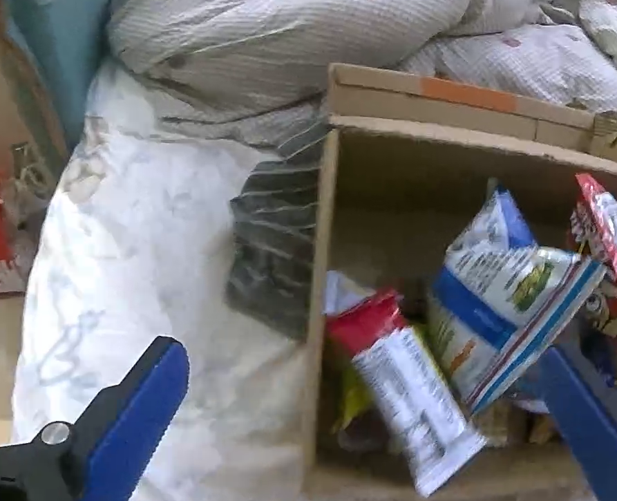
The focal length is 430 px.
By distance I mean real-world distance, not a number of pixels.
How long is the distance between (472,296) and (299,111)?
304 millimetres

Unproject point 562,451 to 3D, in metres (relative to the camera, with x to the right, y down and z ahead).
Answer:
(0.164, 0.140, 0.225)

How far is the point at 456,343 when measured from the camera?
0.712 ft

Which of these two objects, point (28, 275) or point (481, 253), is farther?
point (28, 275)

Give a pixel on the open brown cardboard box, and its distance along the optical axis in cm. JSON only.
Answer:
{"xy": [506, 475], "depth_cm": 19.2}

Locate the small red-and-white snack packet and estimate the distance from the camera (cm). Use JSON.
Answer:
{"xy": [409, 388], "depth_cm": 19.3}

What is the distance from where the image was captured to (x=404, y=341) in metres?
0.204

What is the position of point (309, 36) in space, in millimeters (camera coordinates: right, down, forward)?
(-3, -206, 375)

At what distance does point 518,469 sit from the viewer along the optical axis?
0.199m

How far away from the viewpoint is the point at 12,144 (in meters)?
0.670

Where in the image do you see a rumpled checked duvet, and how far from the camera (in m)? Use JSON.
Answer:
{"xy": [361, 8], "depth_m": 0.363}

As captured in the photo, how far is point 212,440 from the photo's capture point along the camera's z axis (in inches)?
10.23

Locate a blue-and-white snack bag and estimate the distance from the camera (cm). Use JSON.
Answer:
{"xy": [506, 305], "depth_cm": 19.4}

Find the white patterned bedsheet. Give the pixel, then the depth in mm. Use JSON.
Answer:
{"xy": [167, 264], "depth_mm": 342}

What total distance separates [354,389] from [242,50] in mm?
335

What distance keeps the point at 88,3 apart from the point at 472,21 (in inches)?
18.60

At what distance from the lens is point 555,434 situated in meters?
0.249

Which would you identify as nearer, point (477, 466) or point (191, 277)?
point (477, 466)

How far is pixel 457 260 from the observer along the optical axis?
0.216m

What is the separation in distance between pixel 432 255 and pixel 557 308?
0.420ft

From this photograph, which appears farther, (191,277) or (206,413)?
(191,277)

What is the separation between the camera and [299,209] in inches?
12.17
